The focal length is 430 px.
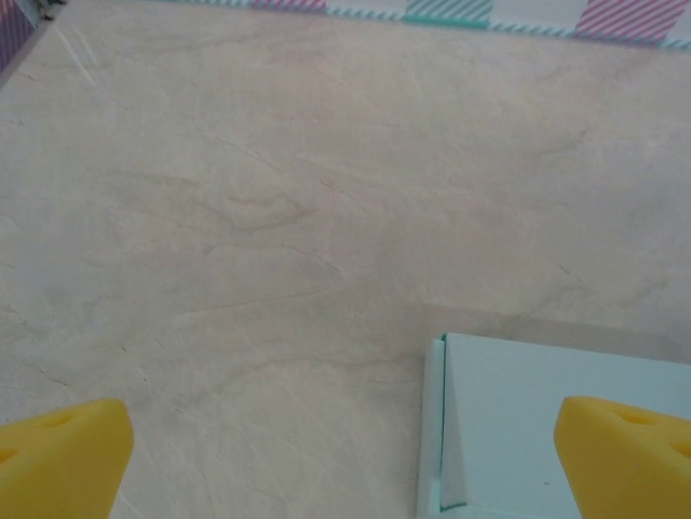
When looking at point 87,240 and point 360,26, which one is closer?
point 87,240

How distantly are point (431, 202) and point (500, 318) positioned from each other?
4.02 inches

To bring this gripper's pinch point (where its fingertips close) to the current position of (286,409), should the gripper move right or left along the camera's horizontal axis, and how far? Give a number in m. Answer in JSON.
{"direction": "left", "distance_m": 0.034}

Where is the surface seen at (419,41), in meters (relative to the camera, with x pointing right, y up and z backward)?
(0.079, 0.217, -0.417)

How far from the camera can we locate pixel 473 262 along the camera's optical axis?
12.11 inches

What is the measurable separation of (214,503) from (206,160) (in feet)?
0.835

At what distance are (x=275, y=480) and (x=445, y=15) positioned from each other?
1.503 feet

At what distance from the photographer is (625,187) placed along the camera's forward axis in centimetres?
33.3

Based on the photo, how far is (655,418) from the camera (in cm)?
7.8

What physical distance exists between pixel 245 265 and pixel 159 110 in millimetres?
184

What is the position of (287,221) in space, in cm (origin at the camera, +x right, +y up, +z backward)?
(-4.0, 3.1, -32.7)

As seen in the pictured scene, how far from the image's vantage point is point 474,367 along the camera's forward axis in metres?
0.222

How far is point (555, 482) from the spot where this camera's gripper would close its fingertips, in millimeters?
135

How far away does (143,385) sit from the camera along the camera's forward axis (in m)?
0.273

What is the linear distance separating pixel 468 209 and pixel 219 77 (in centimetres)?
26.3

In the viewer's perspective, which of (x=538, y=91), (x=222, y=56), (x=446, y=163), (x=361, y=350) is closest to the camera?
(x=361, y=350)

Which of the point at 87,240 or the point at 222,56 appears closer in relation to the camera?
the point at 87,240

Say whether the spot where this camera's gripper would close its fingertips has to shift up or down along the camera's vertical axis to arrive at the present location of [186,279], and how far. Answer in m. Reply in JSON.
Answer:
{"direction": "up", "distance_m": 0.022}

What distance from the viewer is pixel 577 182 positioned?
1.105ft

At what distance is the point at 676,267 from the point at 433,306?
0.588ft

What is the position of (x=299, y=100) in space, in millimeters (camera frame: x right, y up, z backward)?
(-36, 146, -385)

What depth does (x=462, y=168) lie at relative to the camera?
0.346 m

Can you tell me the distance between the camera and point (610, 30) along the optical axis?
16.75 inches

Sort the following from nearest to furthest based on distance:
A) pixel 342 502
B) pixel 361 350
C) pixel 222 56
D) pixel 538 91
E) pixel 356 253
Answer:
pixel 342 502
pixel 361 350
pixel 356 253
pixel 538 91
pixel 222 56

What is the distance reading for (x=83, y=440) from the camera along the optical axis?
0.078 m

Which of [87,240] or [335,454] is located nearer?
[335,454]

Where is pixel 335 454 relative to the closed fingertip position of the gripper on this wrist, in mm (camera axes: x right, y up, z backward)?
(-3, -80, -160)
